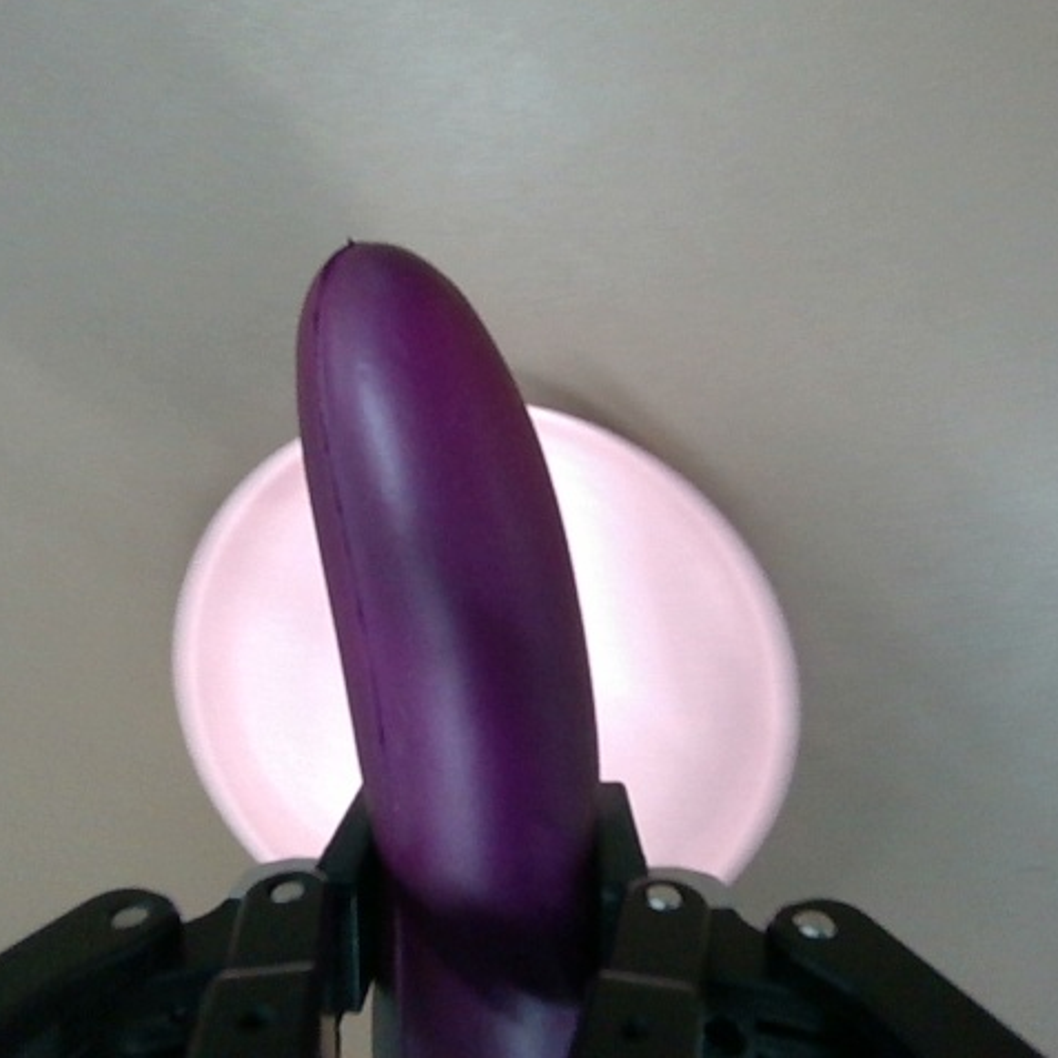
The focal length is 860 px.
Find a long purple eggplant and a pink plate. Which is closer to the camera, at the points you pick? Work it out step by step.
Long purple eggplant: pixel (444, 553), depth ≈ 12.1 cm
Pink plate: pixel (686, 635), depth ≈ 27.9 cm
Compare the depths: 12.1 < 27.9
Closer: long purple eggplant
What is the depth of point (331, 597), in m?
0.130
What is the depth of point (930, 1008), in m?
0.094
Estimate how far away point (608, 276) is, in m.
0.258
